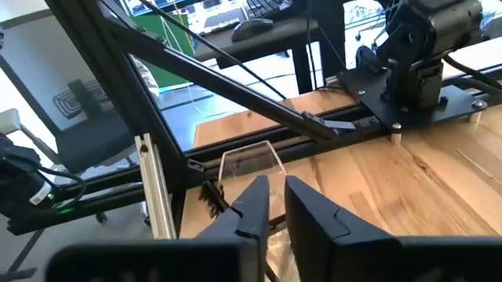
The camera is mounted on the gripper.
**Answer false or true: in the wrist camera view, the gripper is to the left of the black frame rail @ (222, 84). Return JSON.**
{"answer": "false"}

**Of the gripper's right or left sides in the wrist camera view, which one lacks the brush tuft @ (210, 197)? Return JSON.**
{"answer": "right"}

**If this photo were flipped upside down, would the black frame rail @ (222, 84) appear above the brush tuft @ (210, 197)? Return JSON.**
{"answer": "no"}

